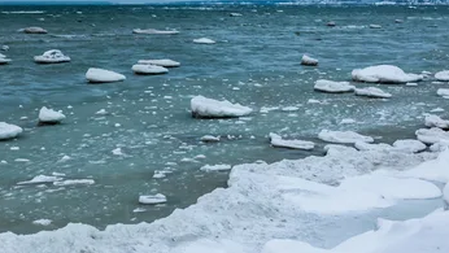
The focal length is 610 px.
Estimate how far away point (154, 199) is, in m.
7.70
